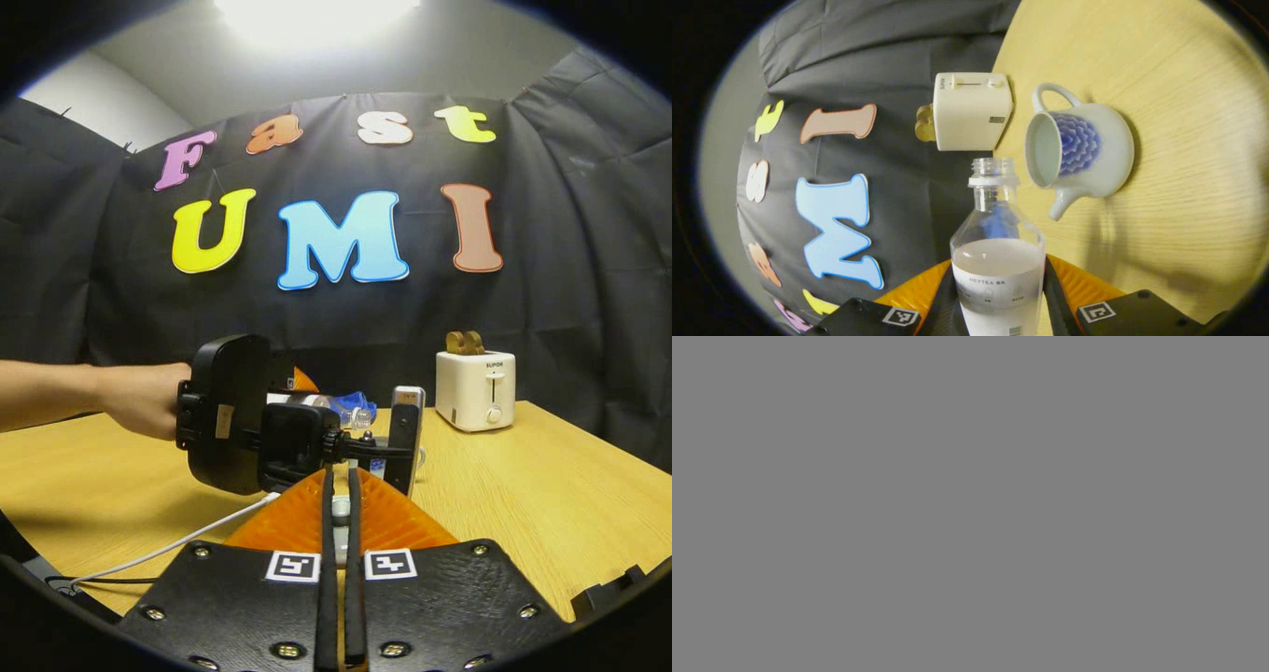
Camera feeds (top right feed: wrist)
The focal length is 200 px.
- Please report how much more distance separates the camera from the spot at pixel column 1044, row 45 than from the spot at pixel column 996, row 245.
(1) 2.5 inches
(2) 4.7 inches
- 2
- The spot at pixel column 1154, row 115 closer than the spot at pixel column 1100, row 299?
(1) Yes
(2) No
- 2
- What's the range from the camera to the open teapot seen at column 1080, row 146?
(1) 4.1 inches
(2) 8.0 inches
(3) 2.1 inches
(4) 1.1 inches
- 1
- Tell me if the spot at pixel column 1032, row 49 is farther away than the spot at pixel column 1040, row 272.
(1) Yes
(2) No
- 1
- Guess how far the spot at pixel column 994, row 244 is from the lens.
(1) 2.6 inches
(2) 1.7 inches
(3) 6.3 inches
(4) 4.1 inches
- 4
